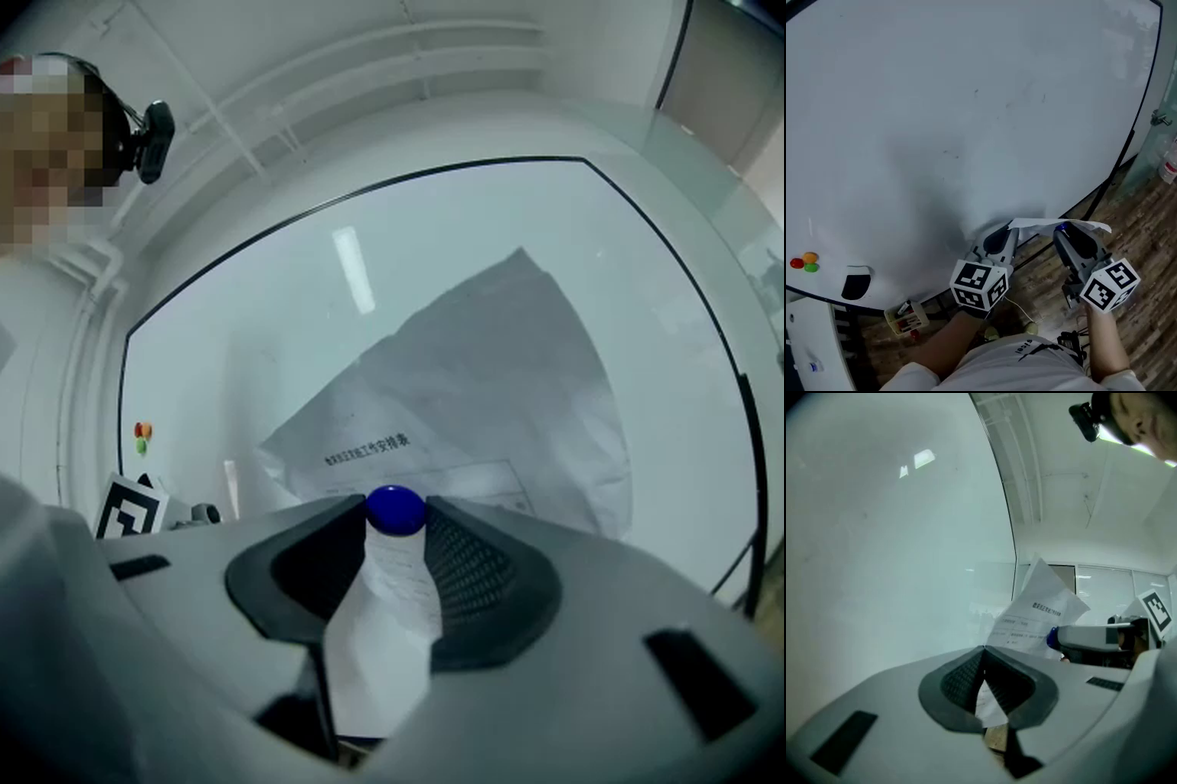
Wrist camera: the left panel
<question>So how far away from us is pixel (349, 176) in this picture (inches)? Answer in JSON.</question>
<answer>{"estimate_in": 33.9}</answer>
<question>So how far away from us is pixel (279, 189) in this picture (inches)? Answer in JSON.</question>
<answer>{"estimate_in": 40.0}</answer>
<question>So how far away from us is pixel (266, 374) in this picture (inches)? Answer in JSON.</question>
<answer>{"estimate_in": 10.9}</answer>
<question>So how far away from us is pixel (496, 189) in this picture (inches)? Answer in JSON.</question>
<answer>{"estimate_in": 11.6}</answer>
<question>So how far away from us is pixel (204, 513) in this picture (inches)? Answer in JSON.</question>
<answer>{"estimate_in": 6.2}</answer>
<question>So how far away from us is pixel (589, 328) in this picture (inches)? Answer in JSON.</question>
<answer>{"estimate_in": 8.9}</answer>
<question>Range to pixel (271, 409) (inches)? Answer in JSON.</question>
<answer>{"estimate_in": 10.4}</answer>
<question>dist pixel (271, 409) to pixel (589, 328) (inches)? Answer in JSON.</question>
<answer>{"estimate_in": 15.9}</answer>
